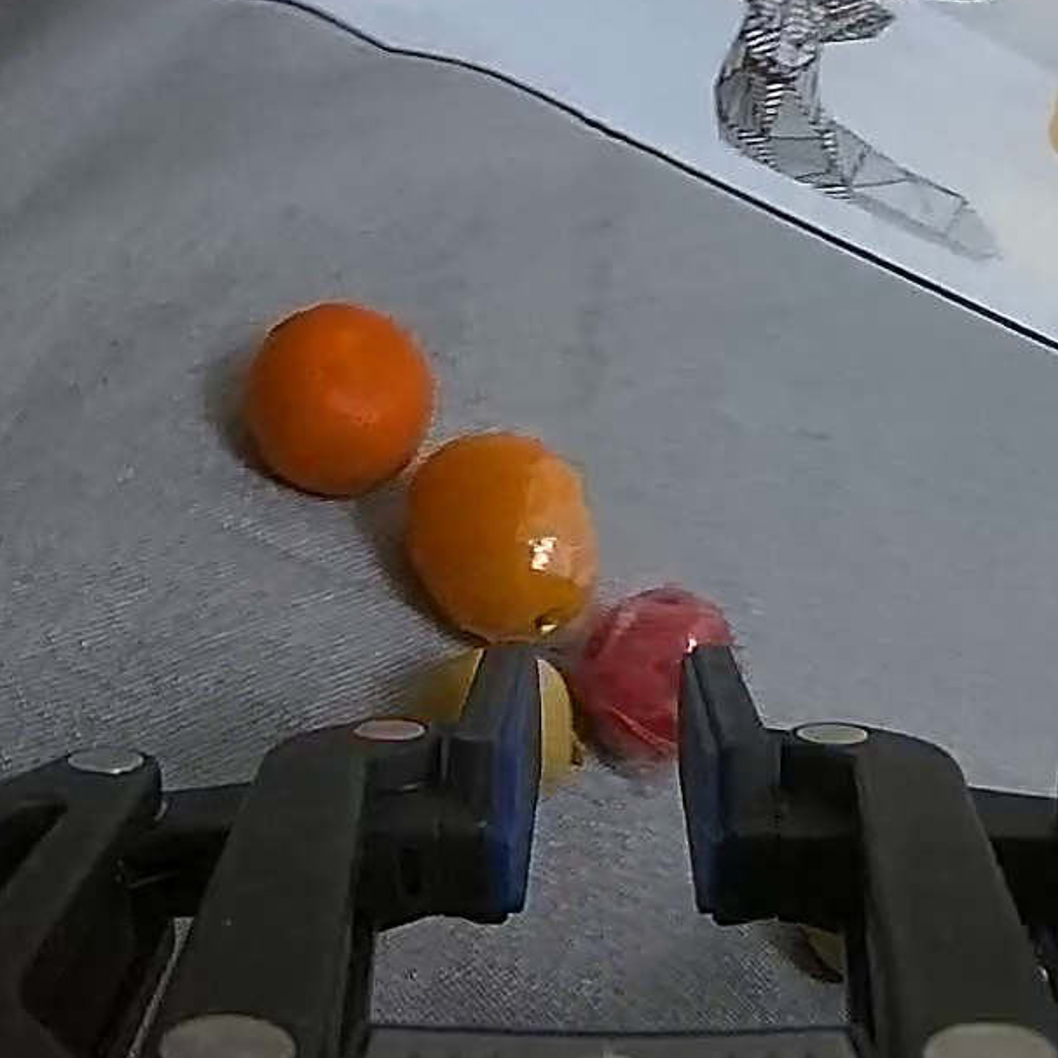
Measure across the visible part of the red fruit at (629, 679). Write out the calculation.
Physical size ≈ 3.4 cm
Opposite edges: (596, 749), (676, 586)
Size in pixels = sqrt((676 - 596)^2 + (749 - 586)^2) = 182 px
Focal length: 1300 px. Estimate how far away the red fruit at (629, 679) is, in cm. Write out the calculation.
Distance from the camera = focal length * physical size / size in pixels = 1300 * 3.4 / 182 = 24.3 cm
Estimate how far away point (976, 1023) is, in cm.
6.3
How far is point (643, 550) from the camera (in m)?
0.286
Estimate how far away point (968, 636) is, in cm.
31.7
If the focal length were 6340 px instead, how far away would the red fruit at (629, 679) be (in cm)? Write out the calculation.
Distance from the camera = focal length * physical size / size in pixels = 6340 * 3.4 / 182 = 118.4 cm
